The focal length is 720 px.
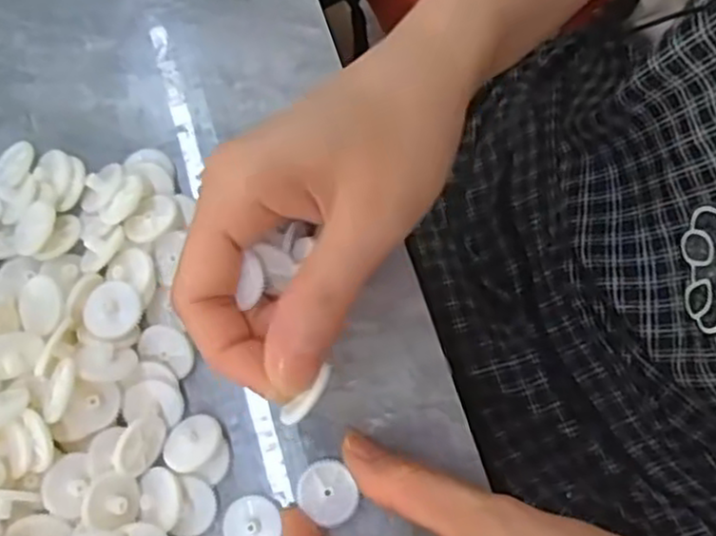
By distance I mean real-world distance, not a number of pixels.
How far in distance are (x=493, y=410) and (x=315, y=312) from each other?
0.187 meters

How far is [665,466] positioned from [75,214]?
0.293 metres

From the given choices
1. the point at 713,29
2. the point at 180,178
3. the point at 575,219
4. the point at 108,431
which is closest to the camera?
the point at 713,29

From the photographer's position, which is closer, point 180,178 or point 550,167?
point 180,178

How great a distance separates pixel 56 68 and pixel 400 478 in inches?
8.75

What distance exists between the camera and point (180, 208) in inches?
11.01

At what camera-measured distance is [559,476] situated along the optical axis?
1.160ft

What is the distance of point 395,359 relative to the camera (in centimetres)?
27.4

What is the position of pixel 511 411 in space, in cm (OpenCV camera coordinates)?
(7.7, 7.3, 36.9)

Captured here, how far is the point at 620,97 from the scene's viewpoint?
28.6 centimetres

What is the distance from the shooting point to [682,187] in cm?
28.2

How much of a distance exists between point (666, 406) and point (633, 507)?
0.230 feet

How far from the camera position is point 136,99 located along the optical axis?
0.984ft

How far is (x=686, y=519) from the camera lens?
363mm

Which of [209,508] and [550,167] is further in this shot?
[550,167]

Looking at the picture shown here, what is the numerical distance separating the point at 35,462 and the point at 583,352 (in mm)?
250

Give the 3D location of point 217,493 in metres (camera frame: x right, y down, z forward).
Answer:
(-0.051, 0.082, 0.260)

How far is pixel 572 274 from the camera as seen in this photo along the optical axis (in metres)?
0.345

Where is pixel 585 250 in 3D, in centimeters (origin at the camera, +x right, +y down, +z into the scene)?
(10.0, -0.8, 32.1)

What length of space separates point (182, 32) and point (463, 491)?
218 millimetres

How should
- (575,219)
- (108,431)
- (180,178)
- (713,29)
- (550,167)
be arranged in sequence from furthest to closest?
(550,167), (575,219), (180,178), (108,431), (713,29)

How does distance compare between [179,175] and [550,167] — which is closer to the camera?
[179,175]

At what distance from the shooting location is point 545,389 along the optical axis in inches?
13.95
